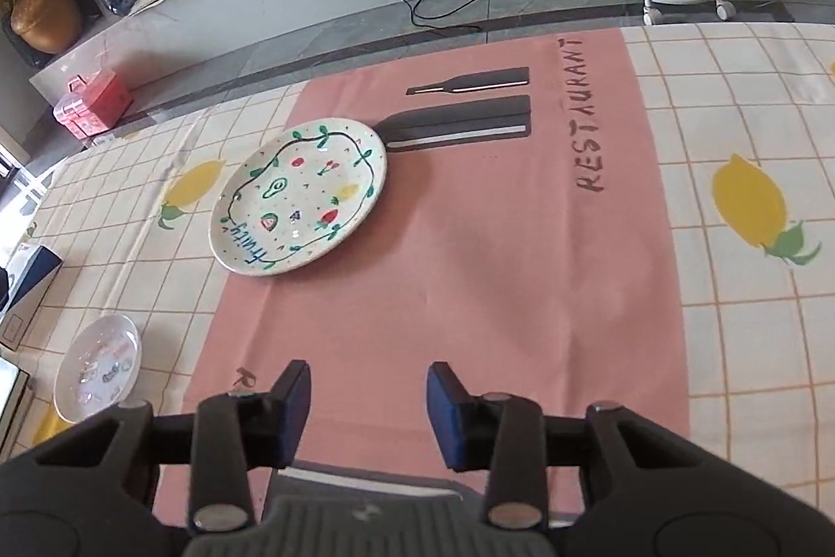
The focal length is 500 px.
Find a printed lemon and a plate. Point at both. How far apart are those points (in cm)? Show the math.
Printed lemon: at (193, 184), depth ≈ 42.7 cm
Plate: at (316, 181), depth ≈ 35.4 cm
Offset in the image plane ≈ 11.9 cm
Depth offset = 42.7 - 35.4 = 7.3 cm
Straight-line distance = √(offset in the image plane² + depth offset²) = √(11.9² + 7.3²) = 14.0 cm
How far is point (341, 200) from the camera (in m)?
0.335
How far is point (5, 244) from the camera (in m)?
1.668
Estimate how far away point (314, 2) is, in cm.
133.7
